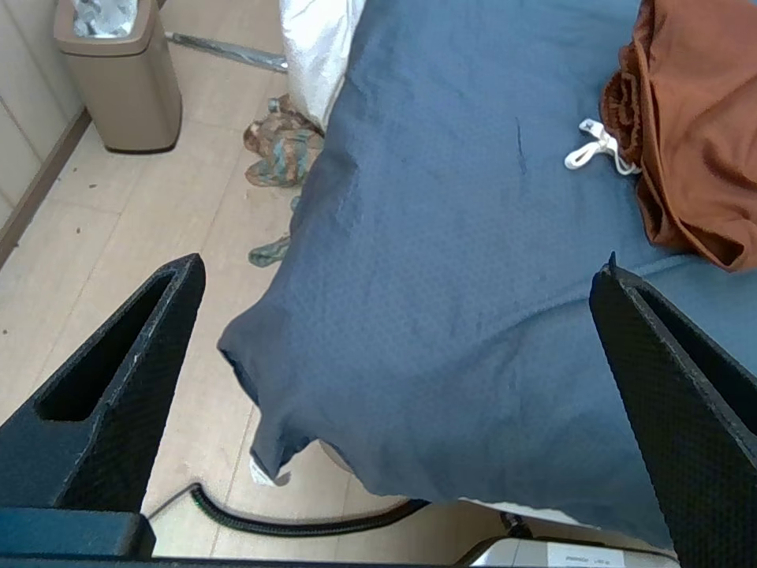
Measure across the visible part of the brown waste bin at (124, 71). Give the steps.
Physical span ≈ 17.8 cm
Edges: (76, 84), (170, 60)
Span in pixels = √((170 − 76)² + (84 − 60)²) = 97 px
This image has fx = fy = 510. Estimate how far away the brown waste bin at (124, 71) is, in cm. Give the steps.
Distance = focal length × physical span / span in pixels = 510 × 17.8 / 97 = 93.6 cm
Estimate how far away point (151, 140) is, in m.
1.07
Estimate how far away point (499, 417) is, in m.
0.40
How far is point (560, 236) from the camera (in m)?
0.43
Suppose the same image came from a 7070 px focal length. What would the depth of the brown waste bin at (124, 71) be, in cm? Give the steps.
Distance = focal length × physical span / span in pixels = 7070 × 17.8 / 97 = 1297.4 cm
